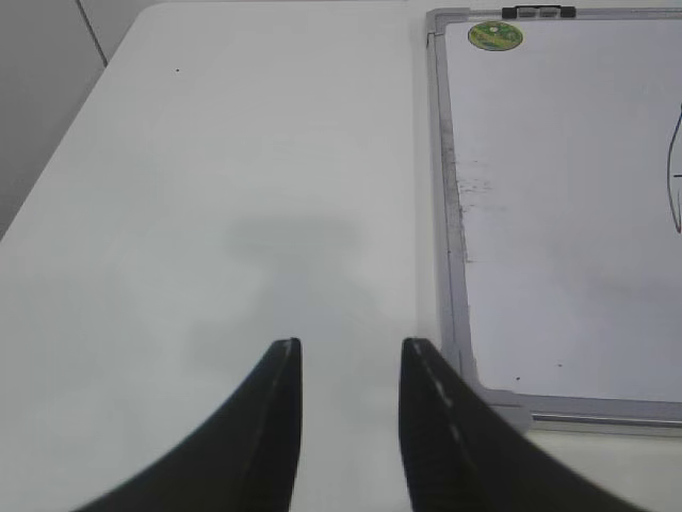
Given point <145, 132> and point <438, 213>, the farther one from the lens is point <145, 132>.
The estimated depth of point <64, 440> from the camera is 0.316 metres.
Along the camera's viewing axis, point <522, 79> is 0.520 metres out.
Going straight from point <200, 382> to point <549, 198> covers 0.296 metres.
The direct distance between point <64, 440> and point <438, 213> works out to 0.299 metres.
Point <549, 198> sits 0.420 metres from the camera.
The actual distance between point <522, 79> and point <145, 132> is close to 0.368 metres.
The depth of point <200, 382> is 0.337 metres.
